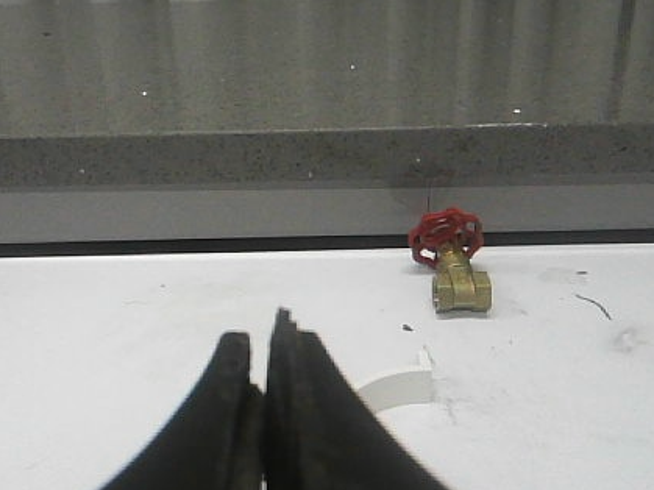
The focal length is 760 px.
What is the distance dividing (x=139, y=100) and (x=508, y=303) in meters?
0.33

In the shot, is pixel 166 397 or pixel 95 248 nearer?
pixel 166 397

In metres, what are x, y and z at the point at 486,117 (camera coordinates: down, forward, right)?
(-0.093, 0.564, 0.115)

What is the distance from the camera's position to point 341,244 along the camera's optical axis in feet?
1.93

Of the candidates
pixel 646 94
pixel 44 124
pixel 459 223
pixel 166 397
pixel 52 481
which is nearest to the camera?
pixel 52 481

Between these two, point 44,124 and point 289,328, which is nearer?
point 289,328

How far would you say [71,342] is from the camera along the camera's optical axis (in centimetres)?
46.5

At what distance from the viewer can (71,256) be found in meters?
0.57

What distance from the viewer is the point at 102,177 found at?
554 millimetres

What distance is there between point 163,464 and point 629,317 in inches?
18.13

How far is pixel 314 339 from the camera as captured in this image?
0.389ft

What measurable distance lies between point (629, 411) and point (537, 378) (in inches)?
1.88

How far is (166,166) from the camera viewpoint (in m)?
0.55

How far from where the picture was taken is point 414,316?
0.50m

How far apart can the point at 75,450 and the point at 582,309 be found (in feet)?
1.05

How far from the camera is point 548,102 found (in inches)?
23.44

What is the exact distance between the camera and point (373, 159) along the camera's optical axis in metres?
0.56

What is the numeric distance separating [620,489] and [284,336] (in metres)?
0.29

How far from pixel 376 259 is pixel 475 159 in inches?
3.96

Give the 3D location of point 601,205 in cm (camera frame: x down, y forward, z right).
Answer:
(-3.0, 58.0, 20.1)

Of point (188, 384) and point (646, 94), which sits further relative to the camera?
point (646, 94)

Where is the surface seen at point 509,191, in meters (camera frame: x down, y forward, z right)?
(-0.040, 0.572, 0.133)

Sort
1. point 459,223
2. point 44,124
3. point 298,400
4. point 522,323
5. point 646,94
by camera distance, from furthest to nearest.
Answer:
1. point 646,94
2. point 44,124
3. point 459,223
4. point 522,323
5. point 298,400
